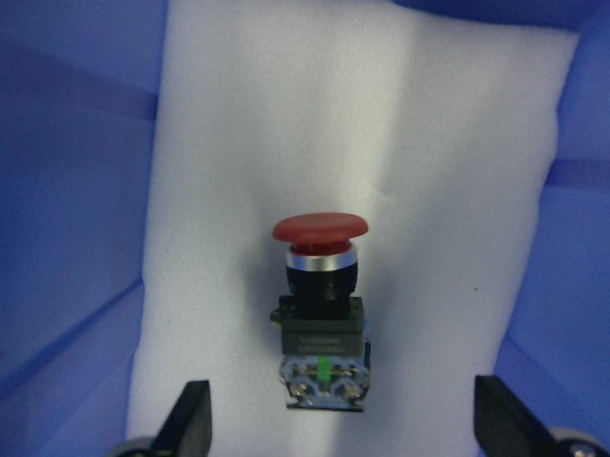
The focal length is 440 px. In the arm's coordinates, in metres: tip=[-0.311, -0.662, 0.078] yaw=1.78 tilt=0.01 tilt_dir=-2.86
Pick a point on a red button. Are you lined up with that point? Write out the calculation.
Red button: at (318, 233)
Going straight down, the gripper lands at: (336, 368)
Gap right in the image ~ -0.007 m
Gap up in the image ~ 0.055 m
Image right, in the arm's axes = (cos(yaw), sin(yaw)) = (cos(1.78), sin(1.78)) = (-0.208, 0.978)
Image up, in the arm's axes = (-sin(yaw), cos(yaw)) = (-0.978, -0.208)
Move = gap right * image right + gap up * image up = -0.007 * (-0.208, 0.978) + 0.055 * (-0.978, -0.208) = (-0.052, -0.018) m
New position = tip + move = (-0.311, -0.662) + (-0.052, -0.018) = (-0.363, -0.680) m
Length of the move = sqrt((-0.052)**2 + (-0.018)**2) = 0.055 m
Lined up (within 0.02 m)? 0.055 >= 0.02, so no
